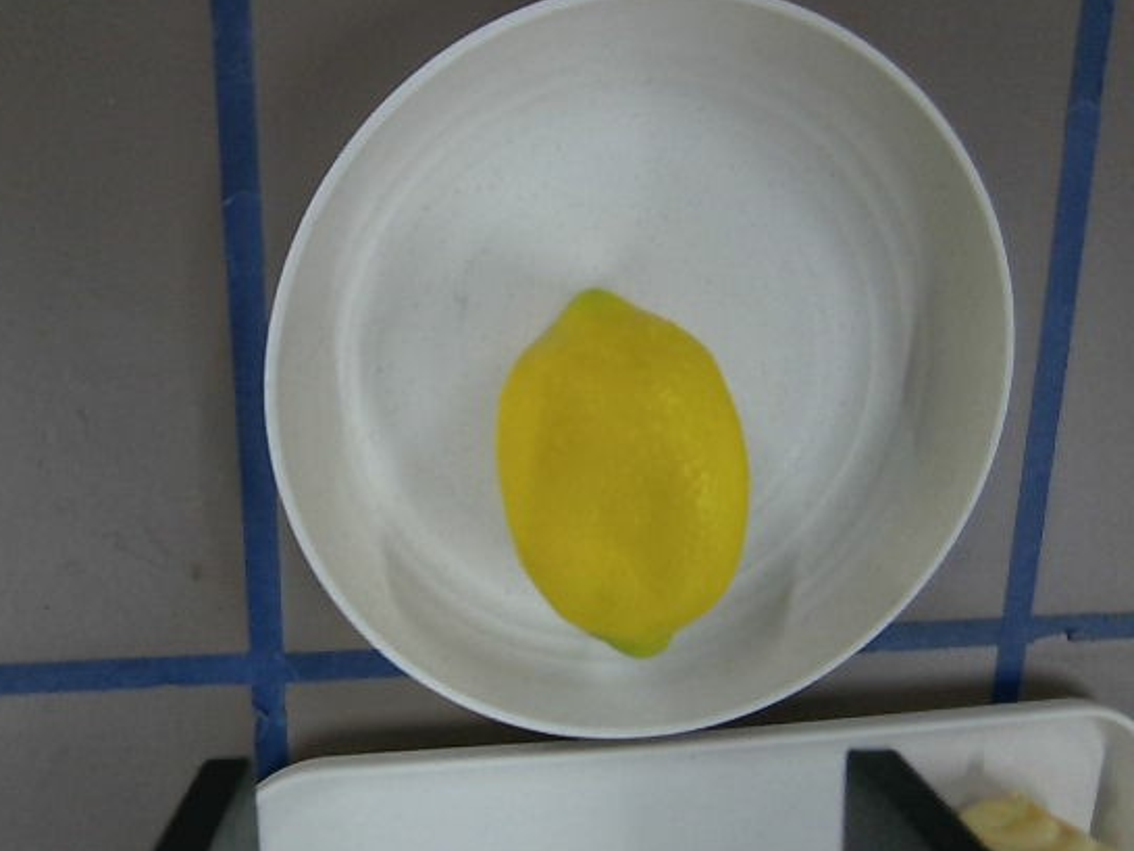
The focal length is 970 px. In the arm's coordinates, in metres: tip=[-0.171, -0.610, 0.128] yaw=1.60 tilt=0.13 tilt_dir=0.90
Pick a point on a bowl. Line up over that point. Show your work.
Bowl: pixel (702, 150)
Going straight down, the gripper lands at: (471, 546)
Error right in the image ~ 0.064 m
Error up in the image ~ 0.109 m
Image right, in the arm's axes = (cos(yaw), sin(yaw)) = (cos(1.60), sin(1.60)) = (-0.029, 1.000)
Image up, in the arm's axes = (-sin(yaw), cos(yaw)) = (-1.000, -0.029)
Move = error right * image right + error up * image up = 0.064 * (-0.029, 1.000) + 0.109 * (-1.000, -0.029) = (-0.111, 0.061) m
Target = tip + move = (-0.171, -0.610) + (-0.111, 0.061) = (-0.282, -0.549) m
Distance to move = sqrt((-0.111)**2 + 0.061**2) = 0.127 m
Lined up before the move (within 0.02 m)? 0.127 >= 0.02, so no
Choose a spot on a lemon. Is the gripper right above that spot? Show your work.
Lemon: pixel (623, 467)
Going straight down, the gripper lands at: (471, 546)
Error right in the image ~ 0.032 m
Error up in the image ~ 0.034 m
Image right, in the arm's axes = (cos(yaw), sin(yaw)) = (cos(1.60), sin(1.60)) = (-0.029, 1.000)
Image up, in the arm's axes = (-sin(yaw), cos(yaw)) = (-1.000, -0.029)
Move = error right * image right + error up * image up = 0.032 * (-0.029, 1.000) + 0.034 * (-1.000, -0.029) = (-0.035, 0.031) m
Target = tip + move = (-0.171, -0.610) + (-0.035, 0.031) = (-0.206, -0.579) m
Distance to move = sqrt((-0.035)**2 + 0.031**2) = 0.047 m
Lined up (within 0.02 m)? 0.047 >= 0.02, so no
